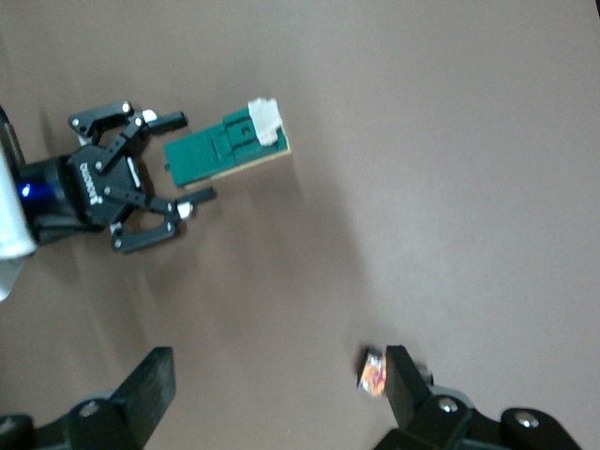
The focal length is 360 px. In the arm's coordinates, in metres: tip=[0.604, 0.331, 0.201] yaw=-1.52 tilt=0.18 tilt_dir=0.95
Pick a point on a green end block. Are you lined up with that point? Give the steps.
Green end block: pixel (223, 149)
Going straight down, the gripper lands at: (319, 282)
Offset right in the picture ≈ -0.087 m
Offset up in the picture ≈ 0.135 m
Picture right, in the arm's axes = (cos(yaw), sin(yaw)) = (cos(-1.52), sin(-1.52)) = (0.051, -0.999)
Picture up, in the arm's axes = (-sin(yaw), cos(yaw)) = (0.999, 0.051)
Move = offset right × picture right + offset up × picture up = -0.087 × (0.051, -0.999) + 0.135 × (0.999, 0.051) = (0.130, 0.094) m
New position = tip + move = (0.604, 0.331) + (0.130, 0.094) = (0.734, 0.425) m
Length of the move = √(0.130² + 0.094²) = 0.160 m
Lined up (within 0.02 m)? 0.160 ≥ 0.02, so no
